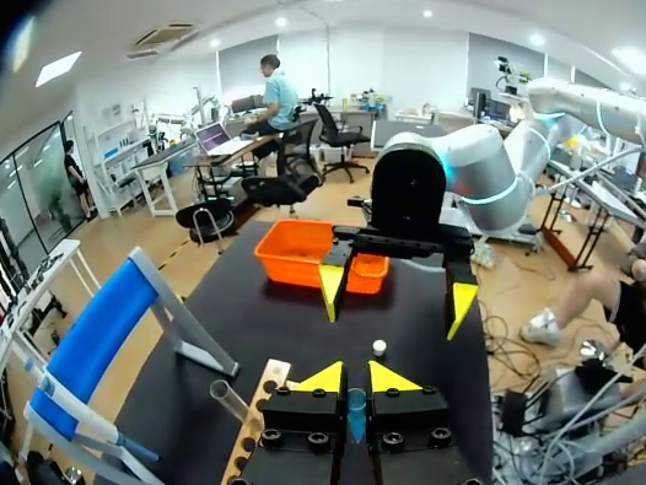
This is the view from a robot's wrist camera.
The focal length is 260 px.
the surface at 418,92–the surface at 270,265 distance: 189.5 in
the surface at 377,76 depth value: 160.1 in
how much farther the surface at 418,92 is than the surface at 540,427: 135.7 in
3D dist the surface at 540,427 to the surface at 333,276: 46.7 in
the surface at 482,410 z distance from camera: 12.0 in
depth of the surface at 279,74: 84.5 in
